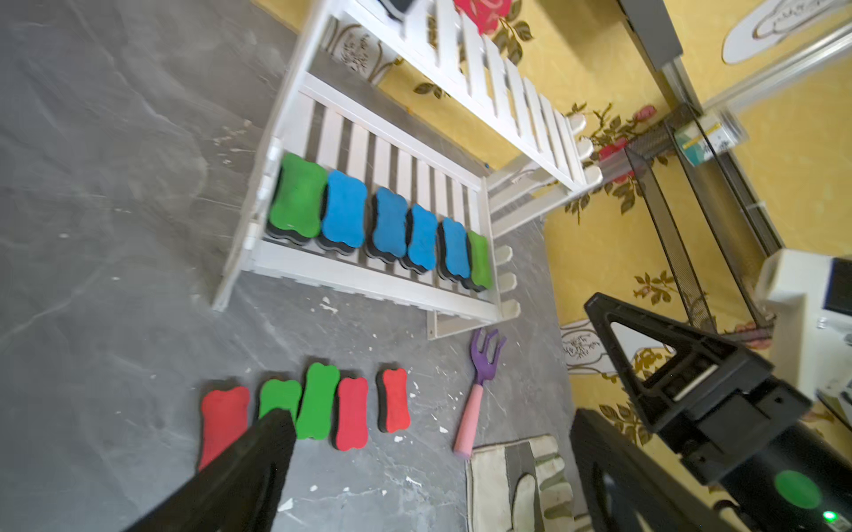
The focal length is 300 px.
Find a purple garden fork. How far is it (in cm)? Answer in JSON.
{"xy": [486, 368], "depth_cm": 52.3}
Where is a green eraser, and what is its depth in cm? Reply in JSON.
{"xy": [324, 375], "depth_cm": 34.1}
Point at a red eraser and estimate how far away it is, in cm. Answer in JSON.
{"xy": [353, 389], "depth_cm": 35.5}
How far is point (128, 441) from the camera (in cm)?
24.5
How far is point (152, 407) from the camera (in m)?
0.260
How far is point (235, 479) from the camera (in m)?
0.074
